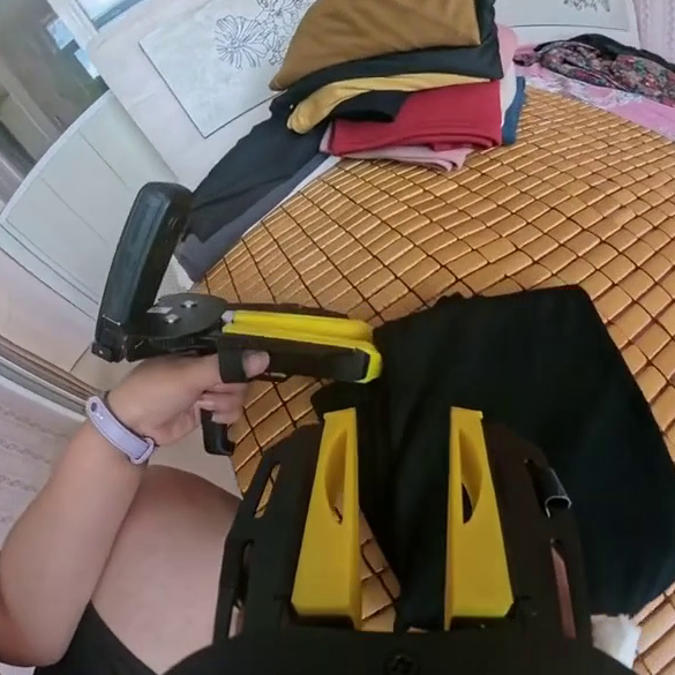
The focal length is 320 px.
1. Could you estimate how much farther the point at (x=409, y=469) is from the camera than the point at (x=279, y=567)?
0.162 m.
2. What distance is the point at (x=612, y=159) from the camera at?
0.351 m.
3. Compare the depth of the point at (x=583, y=260) and the point at (x=595, y=361). Which is farther?
The point at (x=583, y=260).
4. Find which of the point at (x=380, y=398) and the point at (x=375, y=133) lies farther from the camera.
The point at (x=375, y=133).
5. Checking: how far is the point at (x=595, y=361) from the point at (x=279, y=567)?
0.271 m.
